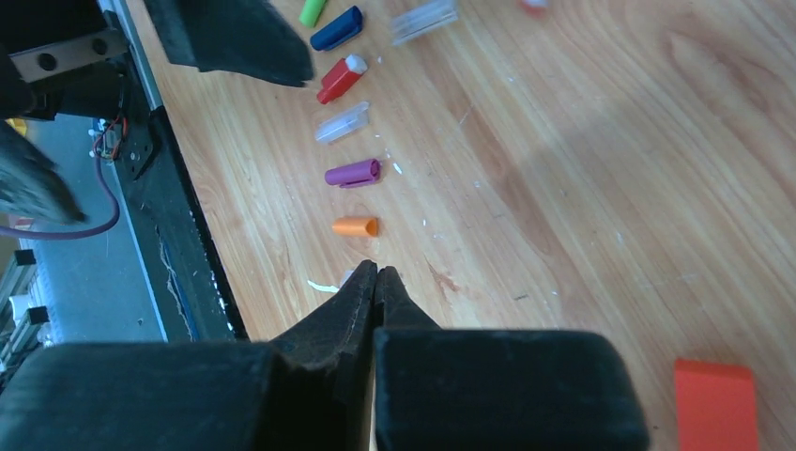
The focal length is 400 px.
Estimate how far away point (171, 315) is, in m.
0.428
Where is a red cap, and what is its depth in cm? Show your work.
Pixel: (346, 72)
Endpoints: (318, 98), (361, 58)
Size in pixels = √((361 - 318)² + (98 - 58)²) = 59 px
Physical size ≈ 4.0 cm
Distance from the camera = focal length × physical size / size in pixels = 400 × 4.0 / 59 = 27.1 cm
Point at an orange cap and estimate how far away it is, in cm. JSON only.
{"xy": [349, 225], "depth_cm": 26.4}
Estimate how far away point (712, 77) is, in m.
0.160
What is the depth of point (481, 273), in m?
0.223
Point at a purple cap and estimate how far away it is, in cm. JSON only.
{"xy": [358, 174], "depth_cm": 25.7}
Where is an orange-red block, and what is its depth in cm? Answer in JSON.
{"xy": [714, 387], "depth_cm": 15.5}
